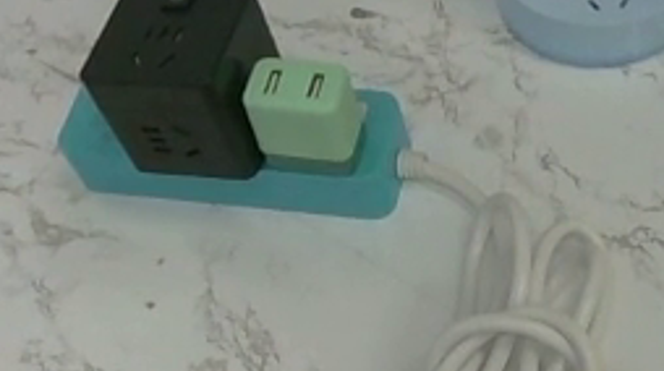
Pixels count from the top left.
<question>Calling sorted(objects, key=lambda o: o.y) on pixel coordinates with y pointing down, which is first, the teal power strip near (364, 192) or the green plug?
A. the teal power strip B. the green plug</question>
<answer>B.</answer>
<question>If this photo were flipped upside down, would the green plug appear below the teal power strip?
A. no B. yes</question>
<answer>B.</answer>
